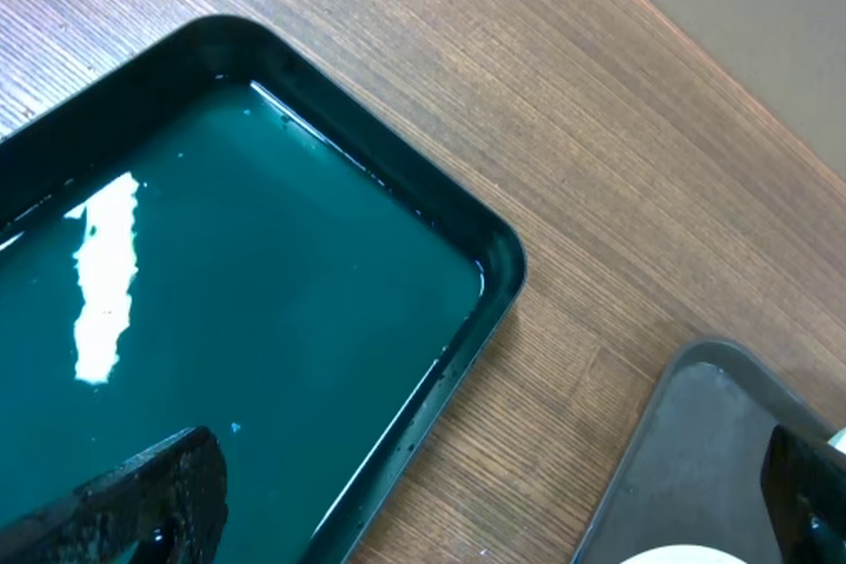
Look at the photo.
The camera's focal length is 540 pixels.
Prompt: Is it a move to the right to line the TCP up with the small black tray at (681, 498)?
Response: yep

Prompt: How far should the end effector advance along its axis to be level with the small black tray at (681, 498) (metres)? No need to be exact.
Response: 0.14 metres along the approach axis.

